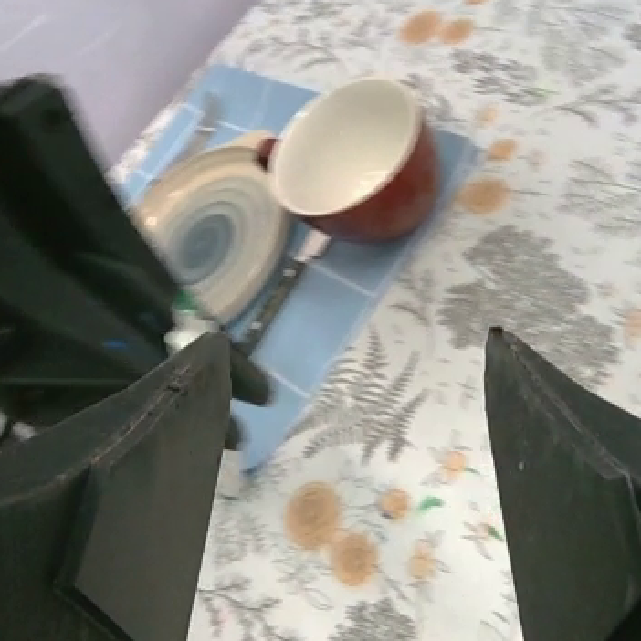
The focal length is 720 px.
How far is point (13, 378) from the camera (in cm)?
22.4
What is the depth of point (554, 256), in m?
0.449
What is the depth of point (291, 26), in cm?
72.8
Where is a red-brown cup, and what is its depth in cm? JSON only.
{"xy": [353, 168], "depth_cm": 52.5}
